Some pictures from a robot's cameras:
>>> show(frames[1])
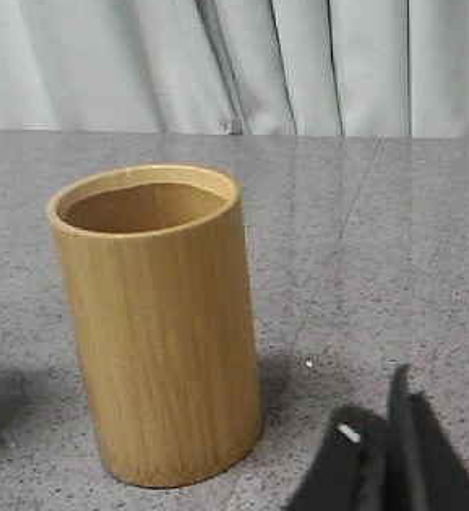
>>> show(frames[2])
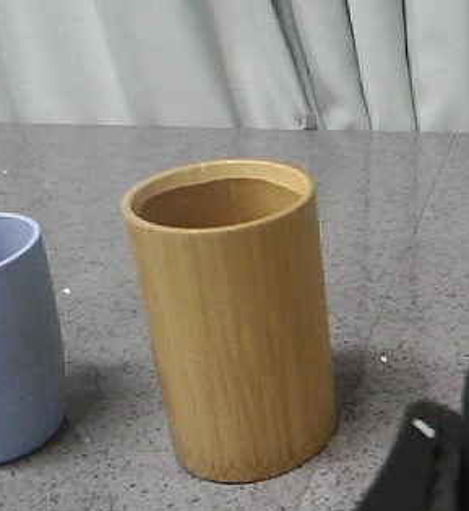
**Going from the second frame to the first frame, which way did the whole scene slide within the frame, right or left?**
Left

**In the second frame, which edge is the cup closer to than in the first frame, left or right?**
Right

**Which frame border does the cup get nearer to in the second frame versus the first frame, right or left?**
Right

